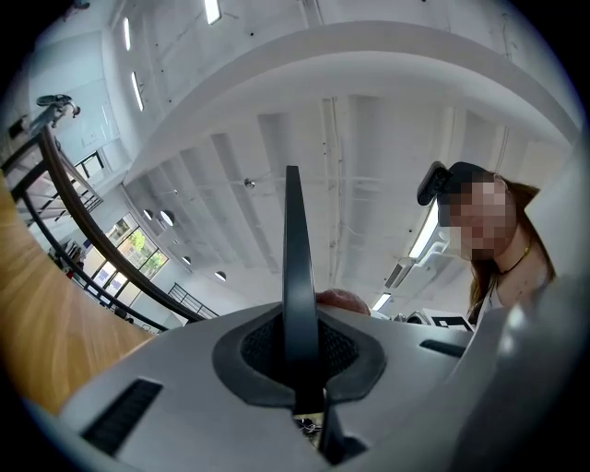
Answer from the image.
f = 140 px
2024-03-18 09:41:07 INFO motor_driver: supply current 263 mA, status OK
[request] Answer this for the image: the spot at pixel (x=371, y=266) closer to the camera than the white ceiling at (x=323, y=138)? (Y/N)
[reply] N.
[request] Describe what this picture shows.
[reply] A fisheye view looks up past a grey device with a dark upright blade-like part, inside a bright room with a high white ceiling, with a person whose face is pixelated on the right.
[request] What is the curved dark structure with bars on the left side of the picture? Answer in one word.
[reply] Railing
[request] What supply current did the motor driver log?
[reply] 263 mA
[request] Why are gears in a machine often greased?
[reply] Grease reduces friction and wear between the gear teeth.
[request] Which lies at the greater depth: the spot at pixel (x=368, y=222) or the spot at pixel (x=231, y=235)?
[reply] I'd go with the spot at pixel (x=231, y=235).
